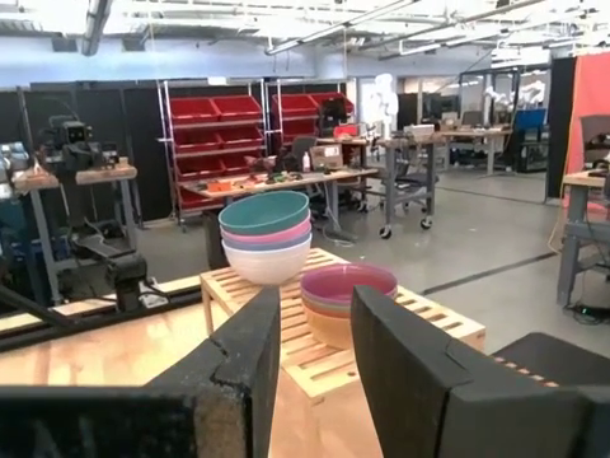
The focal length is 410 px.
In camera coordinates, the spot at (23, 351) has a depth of 80 cm.
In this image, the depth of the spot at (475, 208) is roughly 500 cm.
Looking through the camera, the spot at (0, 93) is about 399 cm away.
